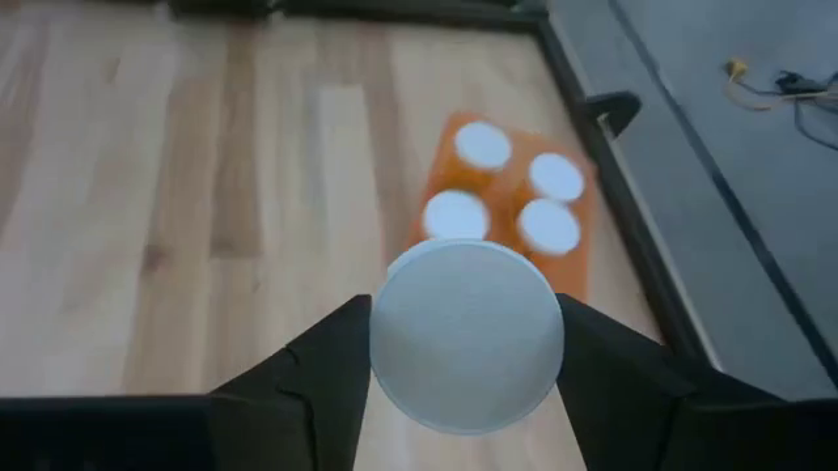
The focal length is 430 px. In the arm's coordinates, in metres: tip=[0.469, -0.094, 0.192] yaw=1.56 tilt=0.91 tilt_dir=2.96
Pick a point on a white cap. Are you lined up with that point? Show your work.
White cap: pixel (394, 343)
Where the gripper would land if it went straight down: (460, 309)
Gap right in the picture ≈ -0.018 m
Gap up in the picture ≈ -0.011 m
Picture right, in the arm's axes = (cos(yaw), sin(yaw)) = (cos(1.56), sin(1.56)) = (0.011, 1.000)
Picture up, in the arm's axes = (-sin(yaw), cos(yaw)) = (-1.000, 0.011)
Move = gap right * picture right + gap up * picture up = -0.018 * (0.011, 1.000) + (-0.011) * (-1.000, 0.011) = (0.011, -0.018) m
Goal = tip + move = (0.469, -0.094) + (0.011, -0.018) = (0.480, -0.112) m
Distance to move = sqrt(0.011^2 + (-0.018)^2) = 0.021 m
Lined up (within 0.02 m)? 0.021 >= 0.02, so no
